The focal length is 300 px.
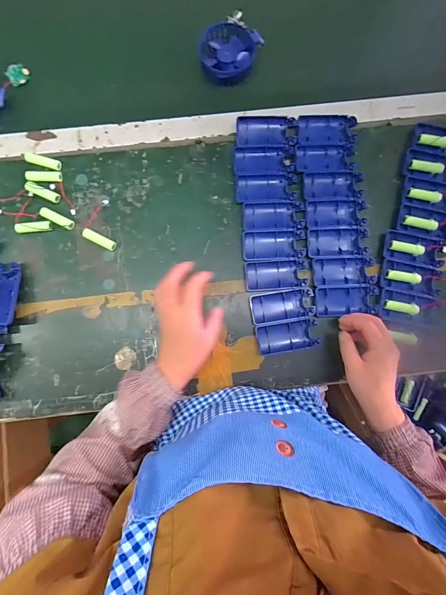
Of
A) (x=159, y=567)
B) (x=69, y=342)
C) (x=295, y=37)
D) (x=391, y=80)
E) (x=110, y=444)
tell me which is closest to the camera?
(x=159, y=567)

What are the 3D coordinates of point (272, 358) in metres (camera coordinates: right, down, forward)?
(0.075, 0.093, 0.450)

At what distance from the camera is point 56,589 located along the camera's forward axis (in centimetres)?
17.0

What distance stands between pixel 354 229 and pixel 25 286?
20.02 inches

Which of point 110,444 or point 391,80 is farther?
point 391,80

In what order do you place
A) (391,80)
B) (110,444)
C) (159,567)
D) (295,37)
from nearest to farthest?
1. (159,567)
2. (110,444)
3. (391,80)
4. (295,37)

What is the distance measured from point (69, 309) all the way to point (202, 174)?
293mm

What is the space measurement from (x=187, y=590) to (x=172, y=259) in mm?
369

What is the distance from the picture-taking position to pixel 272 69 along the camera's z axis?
0.571 metres

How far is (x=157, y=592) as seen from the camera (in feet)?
0.565

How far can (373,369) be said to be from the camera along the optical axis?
0.370 metres

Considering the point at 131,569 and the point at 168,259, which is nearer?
the point at 131,569

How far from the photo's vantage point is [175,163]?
47.0 centimetres

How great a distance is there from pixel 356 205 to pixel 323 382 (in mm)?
279

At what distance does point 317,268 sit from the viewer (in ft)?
1.474

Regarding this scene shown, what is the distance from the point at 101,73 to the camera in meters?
0.580

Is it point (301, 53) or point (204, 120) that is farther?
point (301, 53)

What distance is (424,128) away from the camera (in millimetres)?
467

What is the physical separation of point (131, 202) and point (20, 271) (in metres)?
0.195

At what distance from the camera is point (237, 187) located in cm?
45.9

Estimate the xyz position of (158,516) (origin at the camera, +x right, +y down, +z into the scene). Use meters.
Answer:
(-0.046, 0.157, 0.212)

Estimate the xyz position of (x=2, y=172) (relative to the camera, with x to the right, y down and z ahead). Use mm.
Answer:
(-340, -194, 457)

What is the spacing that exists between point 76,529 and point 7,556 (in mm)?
55
